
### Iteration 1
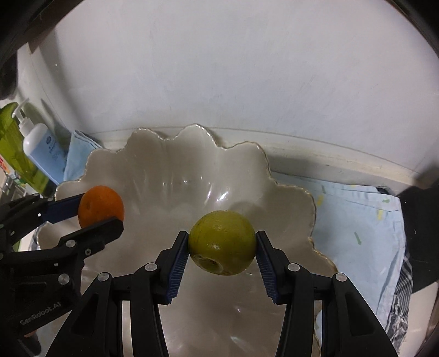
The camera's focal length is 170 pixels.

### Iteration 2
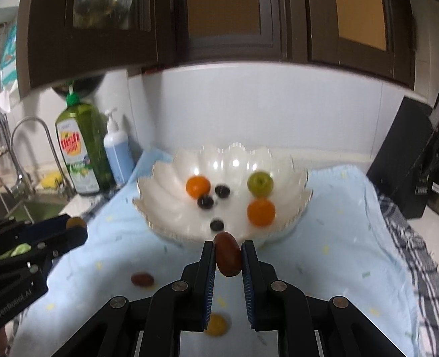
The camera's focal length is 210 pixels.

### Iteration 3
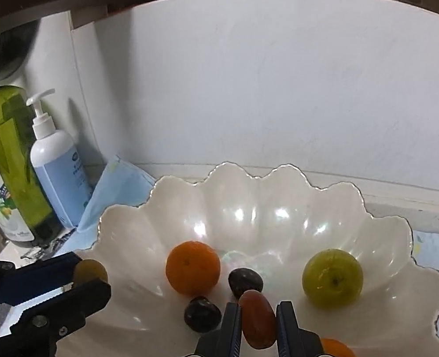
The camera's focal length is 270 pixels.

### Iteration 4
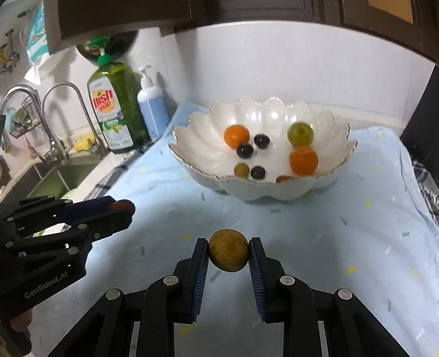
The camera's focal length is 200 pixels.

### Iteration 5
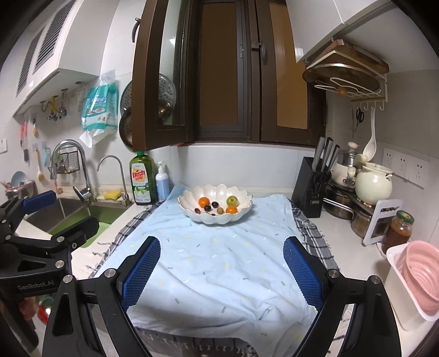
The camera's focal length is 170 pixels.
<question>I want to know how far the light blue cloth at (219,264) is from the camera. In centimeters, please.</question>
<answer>Estimated at 39.9 cm.</answer>
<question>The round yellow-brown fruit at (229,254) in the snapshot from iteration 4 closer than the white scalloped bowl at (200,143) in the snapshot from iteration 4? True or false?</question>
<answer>True</answer>
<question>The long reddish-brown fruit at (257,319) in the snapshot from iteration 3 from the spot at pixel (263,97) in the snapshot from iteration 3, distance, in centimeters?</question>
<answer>Roughly 19.8 cm.</answer>
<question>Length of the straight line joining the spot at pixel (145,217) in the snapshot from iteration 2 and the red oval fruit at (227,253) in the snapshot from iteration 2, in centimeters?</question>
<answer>That's roughly 17.6 cm.</answer>
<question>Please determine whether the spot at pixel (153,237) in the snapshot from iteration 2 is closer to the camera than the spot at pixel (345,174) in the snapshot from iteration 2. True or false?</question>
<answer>True</answer>
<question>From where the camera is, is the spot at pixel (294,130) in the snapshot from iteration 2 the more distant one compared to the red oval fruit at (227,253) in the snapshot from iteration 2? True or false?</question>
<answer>True</answer>
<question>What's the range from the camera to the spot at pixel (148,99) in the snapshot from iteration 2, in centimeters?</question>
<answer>About 42.3 cm from the camera.</answer>
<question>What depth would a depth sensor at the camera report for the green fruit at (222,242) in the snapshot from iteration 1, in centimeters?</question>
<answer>It's roughly 9.7 cm from the lens.</answer>
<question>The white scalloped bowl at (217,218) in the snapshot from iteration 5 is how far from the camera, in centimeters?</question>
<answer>It's 52.5 cm away.</answer>
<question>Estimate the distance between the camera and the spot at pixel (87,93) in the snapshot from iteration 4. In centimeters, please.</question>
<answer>I'd estimate 47.7 cm.</answer>
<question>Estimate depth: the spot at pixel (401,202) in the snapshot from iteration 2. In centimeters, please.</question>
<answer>Looks like 28.2 cm.</answer>
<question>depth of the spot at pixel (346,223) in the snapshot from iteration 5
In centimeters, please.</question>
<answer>55.2 cm from the camera.</answer>
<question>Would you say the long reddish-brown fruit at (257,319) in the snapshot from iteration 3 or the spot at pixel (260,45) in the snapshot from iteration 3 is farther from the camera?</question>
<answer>The spot at pixel (260,45) in the snapshot from iteration 3 sits farther back.</answer>
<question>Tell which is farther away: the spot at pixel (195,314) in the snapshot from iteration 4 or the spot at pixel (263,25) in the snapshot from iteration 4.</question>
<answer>the spot at pixel (263,25) in the snapshot from iteration 4</answer>
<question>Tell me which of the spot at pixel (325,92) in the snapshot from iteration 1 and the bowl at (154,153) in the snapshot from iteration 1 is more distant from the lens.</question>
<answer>The bowl at (154,153) in the snapshot from iteration 1 is the more distant one.</answer>
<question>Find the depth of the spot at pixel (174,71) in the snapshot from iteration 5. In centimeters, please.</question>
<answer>Maybe 57.2 cm.</answer>
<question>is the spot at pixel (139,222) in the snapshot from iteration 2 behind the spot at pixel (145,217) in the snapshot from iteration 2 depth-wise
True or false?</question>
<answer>True</answer>
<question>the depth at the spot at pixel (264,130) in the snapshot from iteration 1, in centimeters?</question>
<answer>The camera is 16.7 cm from the spot at pixel (264,130) in the snapshot from iteration 1.</answer>
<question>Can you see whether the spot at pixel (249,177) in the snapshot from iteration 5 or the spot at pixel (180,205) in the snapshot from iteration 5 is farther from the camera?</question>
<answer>The spot at pixel (249,177) in the snapshot from iteration 5, it's more distant.</answer>
